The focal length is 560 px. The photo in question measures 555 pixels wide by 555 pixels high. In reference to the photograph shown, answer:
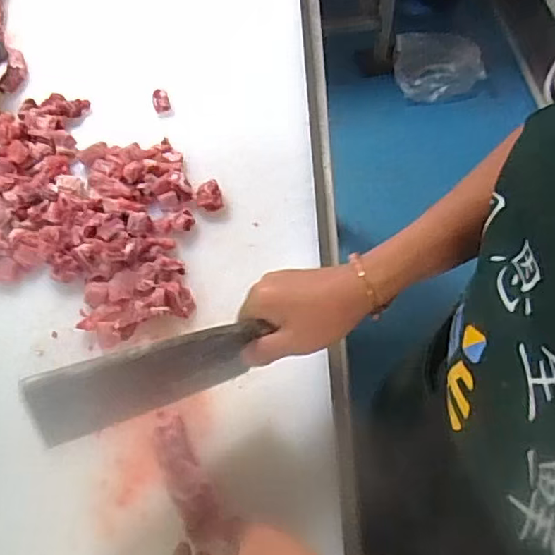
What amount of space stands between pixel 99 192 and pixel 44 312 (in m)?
0.17

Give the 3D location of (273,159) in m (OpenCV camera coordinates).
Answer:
(-0.008, -0.164, 0.745)

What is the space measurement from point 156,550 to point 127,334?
21.3 centimetres

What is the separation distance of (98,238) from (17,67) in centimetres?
37.0

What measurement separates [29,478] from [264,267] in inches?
13.40

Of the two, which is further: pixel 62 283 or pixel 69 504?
pixel 62 283

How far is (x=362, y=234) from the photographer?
165.4 cm

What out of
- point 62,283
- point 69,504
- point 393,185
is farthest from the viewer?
point 393,185

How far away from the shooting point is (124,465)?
0.59 metres

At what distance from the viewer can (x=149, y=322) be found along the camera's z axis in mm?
637

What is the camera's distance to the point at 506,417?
29.8 centimetres

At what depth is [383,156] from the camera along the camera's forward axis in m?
1.69

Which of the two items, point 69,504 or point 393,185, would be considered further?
point 393,185

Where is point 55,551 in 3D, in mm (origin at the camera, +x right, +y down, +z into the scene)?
(-215, 258, 562)

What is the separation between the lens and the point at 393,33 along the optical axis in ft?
5.90

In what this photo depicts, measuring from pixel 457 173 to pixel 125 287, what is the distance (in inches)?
51.94

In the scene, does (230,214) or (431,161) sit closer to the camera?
(230,214)

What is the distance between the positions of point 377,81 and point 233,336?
4.909ft

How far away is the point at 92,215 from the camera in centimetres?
70.0

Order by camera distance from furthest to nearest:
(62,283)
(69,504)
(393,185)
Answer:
(393,185), (62,283), (69,504)

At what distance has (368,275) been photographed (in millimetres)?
493

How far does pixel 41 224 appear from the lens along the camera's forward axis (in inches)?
27.97

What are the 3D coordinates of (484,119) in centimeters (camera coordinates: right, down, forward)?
(62.9, -49.8, 173.4)
